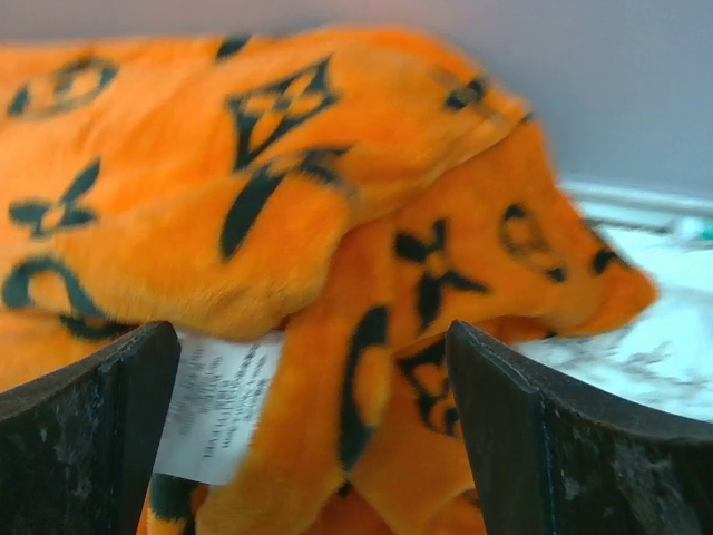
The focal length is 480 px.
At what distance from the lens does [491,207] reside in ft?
0.825

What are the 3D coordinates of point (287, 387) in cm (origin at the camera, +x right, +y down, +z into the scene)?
(-1.9, 3.3, 13.3)

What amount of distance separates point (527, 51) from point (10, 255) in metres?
0.284

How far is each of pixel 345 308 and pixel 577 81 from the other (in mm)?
244

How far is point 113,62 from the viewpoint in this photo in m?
0.262

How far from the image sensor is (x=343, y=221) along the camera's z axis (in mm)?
129

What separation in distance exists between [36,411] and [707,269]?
16.57 inches

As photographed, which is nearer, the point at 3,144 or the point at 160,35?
the point at 3,144

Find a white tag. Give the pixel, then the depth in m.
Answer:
[216, 407], 0.134 m

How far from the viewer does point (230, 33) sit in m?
0.320

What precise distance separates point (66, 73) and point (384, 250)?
0.222m

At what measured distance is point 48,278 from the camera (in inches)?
5.71

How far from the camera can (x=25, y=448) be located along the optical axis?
7.1 cm

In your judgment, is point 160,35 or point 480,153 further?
point 160,35

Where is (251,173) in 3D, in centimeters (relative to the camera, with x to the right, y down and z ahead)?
(-3.1, -2.7, 13.9)

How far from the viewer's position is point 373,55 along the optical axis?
9.08 inches

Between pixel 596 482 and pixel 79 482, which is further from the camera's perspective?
pixel 79 482

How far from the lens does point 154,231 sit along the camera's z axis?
0.440ft
